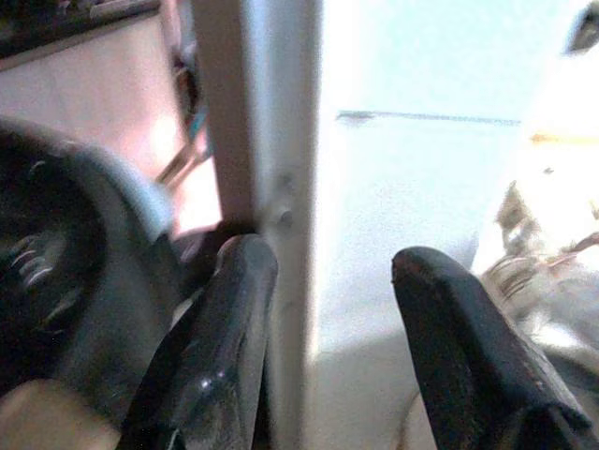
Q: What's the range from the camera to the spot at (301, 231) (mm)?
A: 336 mm.
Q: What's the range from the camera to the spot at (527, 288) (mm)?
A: 329 mm.
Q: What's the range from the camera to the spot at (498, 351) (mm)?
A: 60 mm.
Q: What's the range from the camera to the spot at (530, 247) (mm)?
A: 375 mm.
